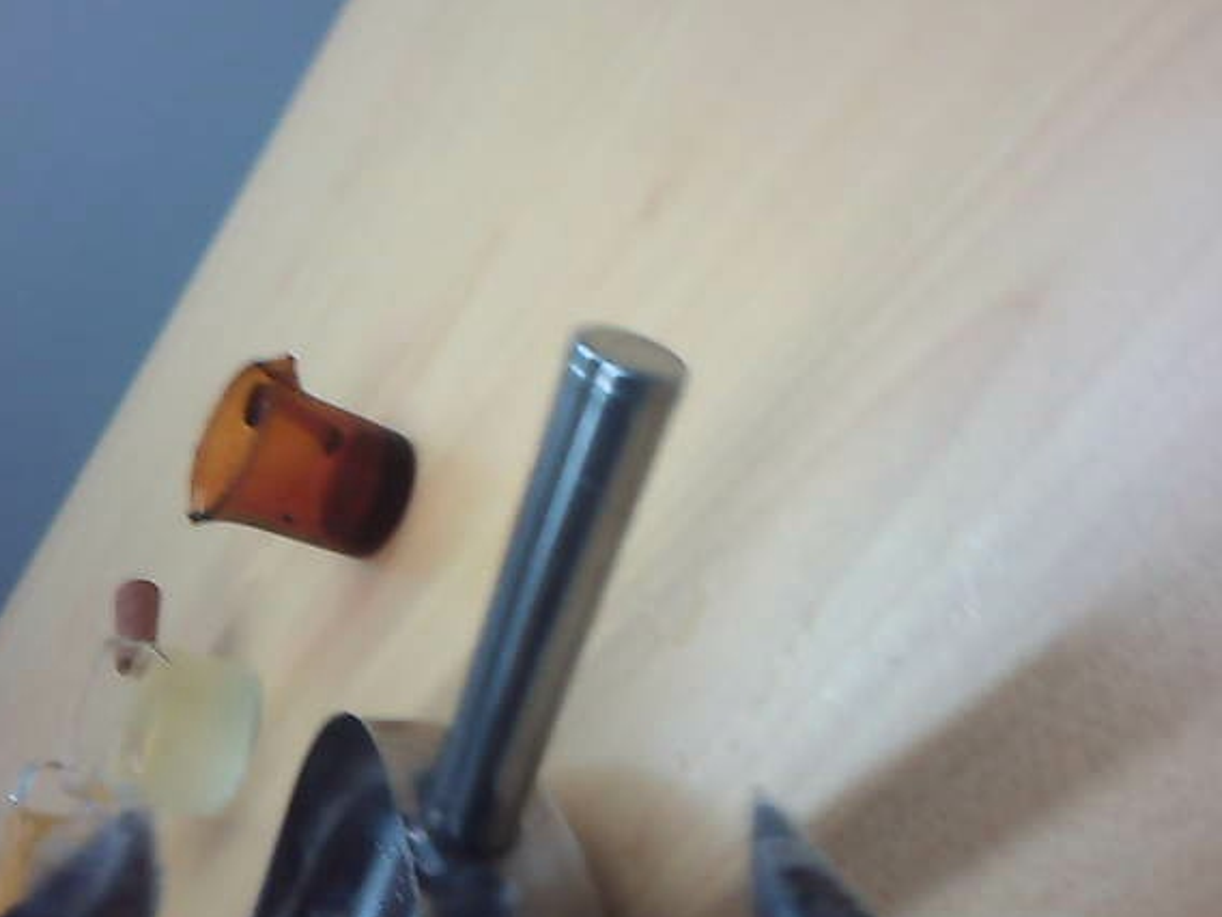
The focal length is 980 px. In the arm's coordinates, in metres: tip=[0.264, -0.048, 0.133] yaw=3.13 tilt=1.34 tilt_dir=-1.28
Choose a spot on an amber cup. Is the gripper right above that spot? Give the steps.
Amber cup: pixel (302, 461)
Where the gripper would land: below the picture
Error right in the picture ≈ -0.179 m
Error up in the picture ≈ 0.163 m
Picture right, in the arm's axes = (cos(yaw), sin(yaw)) = (cos(3.13), sin(3.13)) = (-1.000, 0.012)
Picture up, in the arm's axes = (-sin(yaw), cos(yaw)) = (-0.012, -1.000)
Move = error right * picture right + error up * picture up = -0.179 * (-1.000, 0.012) + 0.163 * (-0.012, -1.000) = (0.177, -0.165) m
New position = tip + move = (0.264, -0.048) + (0.177, -0.165) = (0.441, -0.213) m
Length of the move = sqrt(0.177^2 + (-0.165)^2) = 0.242 m
Lined up (within 0.02 m)? 0.242 >= 0.02, so no
